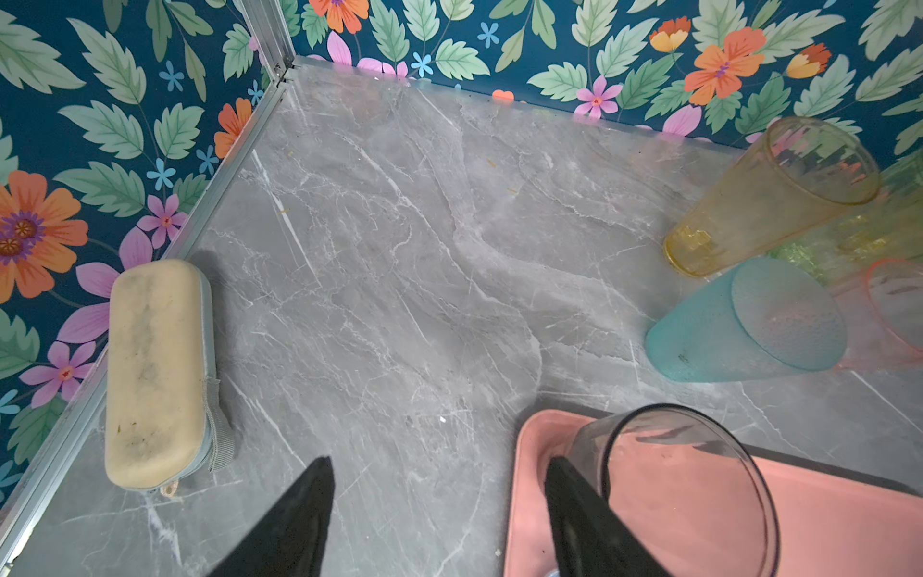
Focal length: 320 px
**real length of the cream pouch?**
Maybe 0.176 m.

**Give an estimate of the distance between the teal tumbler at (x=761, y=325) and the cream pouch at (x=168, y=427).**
approx 0.432 m

